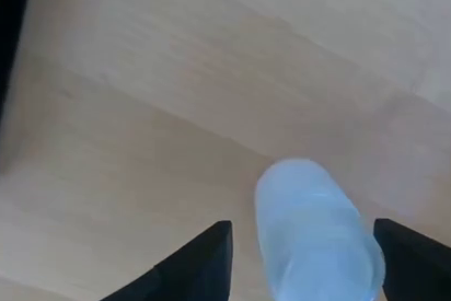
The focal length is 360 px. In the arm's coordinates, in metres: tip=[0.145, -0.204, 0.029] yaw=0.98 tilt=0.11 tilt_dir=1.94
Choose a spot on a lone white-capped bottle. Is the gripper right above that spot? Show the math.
Lone white-capped bottle: pixel (315, 243)
Spot straight below the gripper: (307, 233)
Gap right in the picture: about 0.000 m
Gap up in the picture: about 0.005 m, ignoring height (the point only appears below the landing spot because of the viewpoint)
Picture right, in the arm's axes = (cos(yaw), sin(yaw)) = (cos(0.98), sin(0.98)) = (0.557, 0.830)
Picture up, in the arm's axes = (-sin(yaw), cos(yaw)) = (-0.830, 0.557)
Move = gap right * picture right + gap up * picture up = 0.000 * (0.557, 0.830) + 0.005 * (-0.830, 0.557) = (-0.004, 0.003) m
Goal = tip + move = (0.145, -0.204) + (-0.004, 0.003) = (0.141, -0.201) m
Length of the move = sqrt((-0.004)^2 + 0.003^2) = 0.005 m
Lined up (within 0.02 m)? 0.005 < 0.02, so yes
